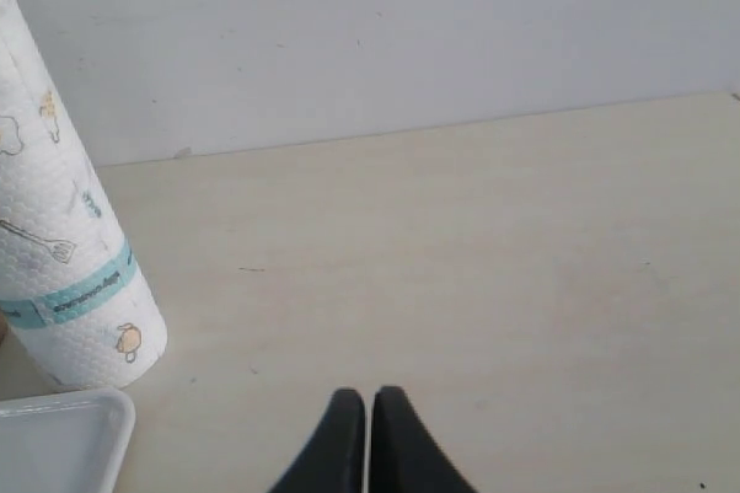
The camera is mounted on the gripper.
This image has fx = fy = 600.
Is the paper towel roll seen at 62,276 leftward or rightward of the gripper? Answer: left
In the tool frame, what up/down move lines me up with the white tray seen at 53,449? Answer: 15 cm down
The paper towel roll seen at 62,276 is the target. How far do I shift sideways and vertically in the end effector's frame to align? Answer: 17 cm to the left, 5 cm down
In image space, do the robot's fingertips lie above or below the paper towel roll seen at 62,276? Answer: below
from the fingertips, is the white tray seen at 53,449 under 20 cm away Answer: no
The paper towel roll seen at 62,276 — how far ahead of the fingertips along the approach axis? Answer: 22 cm
